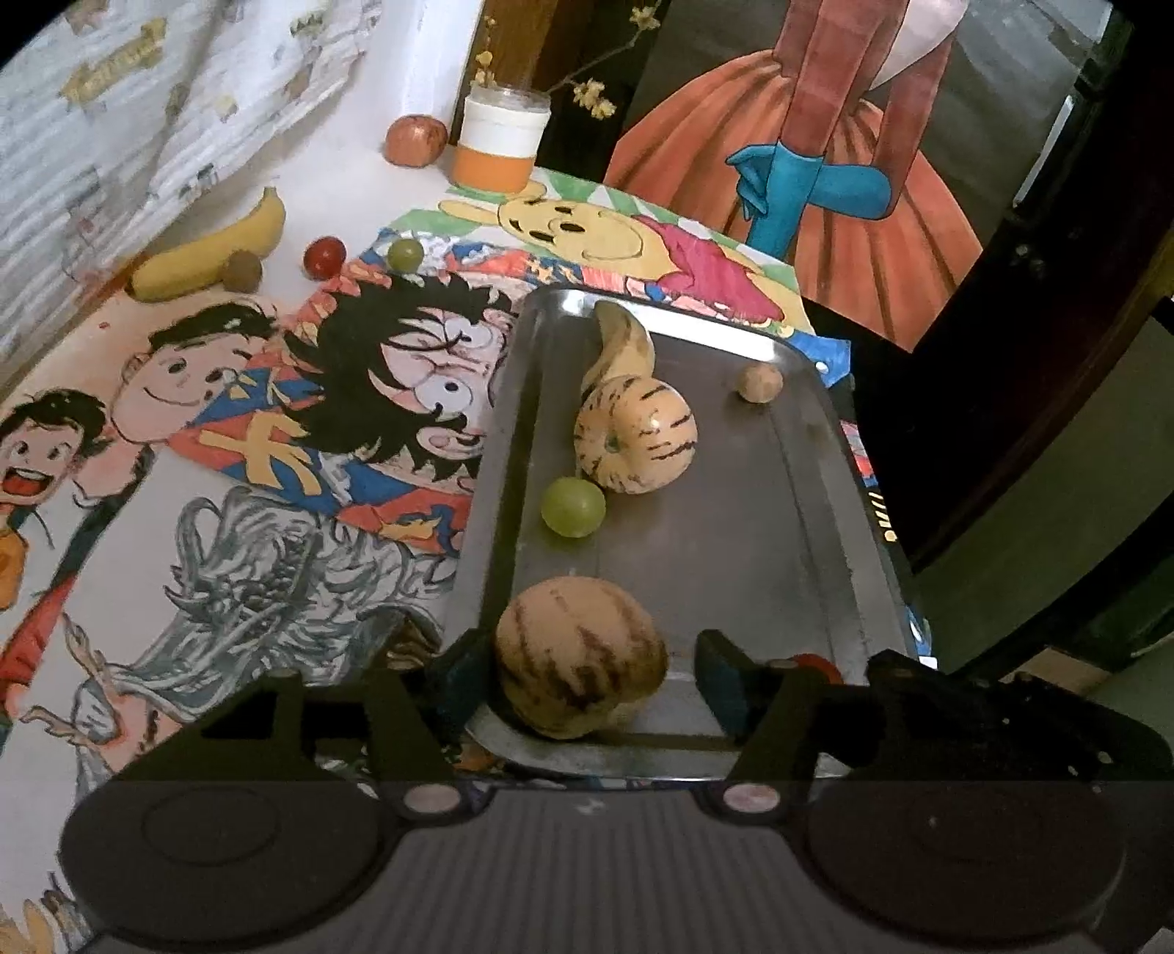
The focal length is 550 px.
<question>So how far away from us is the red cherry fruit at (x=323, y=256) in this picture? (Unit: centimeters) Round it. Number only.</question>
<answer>28</answer>
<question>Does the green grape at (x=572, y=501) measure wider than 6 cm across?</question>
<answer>No</answer>
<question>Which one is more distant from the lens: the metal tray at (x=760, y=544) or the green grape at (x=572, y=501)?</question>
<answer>metal tray</answer>
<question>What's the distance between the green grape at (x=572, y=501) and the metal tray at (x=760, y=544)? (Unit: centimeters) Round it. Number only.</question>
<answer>10</answer>
